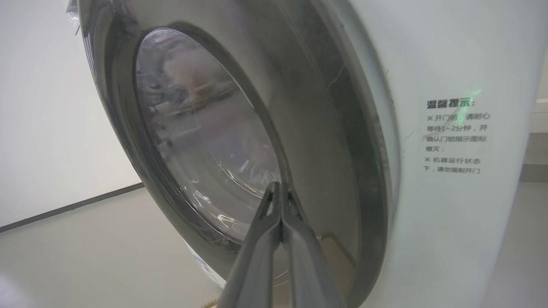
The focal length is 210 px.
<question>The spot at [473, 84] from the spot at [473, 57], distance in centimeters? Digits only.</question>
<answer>1.2</answer>
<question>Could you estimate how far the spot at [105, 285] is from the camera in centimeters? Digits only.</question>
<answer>71.6</answer>
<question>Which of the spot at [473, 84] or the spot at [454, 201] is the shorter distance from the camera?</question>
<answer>spot at [473, 84]</answer>
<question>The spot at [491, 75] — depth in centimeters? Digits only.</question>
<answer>8.4</answer>
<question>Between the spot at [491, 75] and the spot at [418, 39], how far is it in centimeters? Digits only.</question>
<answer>3.4</answer>
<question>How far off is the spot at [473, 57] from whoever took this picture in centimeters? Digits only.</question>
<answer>8.5</answer>
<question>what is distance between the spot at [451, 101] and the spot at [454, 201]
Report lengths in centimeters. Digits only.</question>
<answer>5.5</answer>
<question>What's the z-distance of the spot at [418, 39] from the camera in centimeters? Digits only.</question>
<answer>9.4</answer>
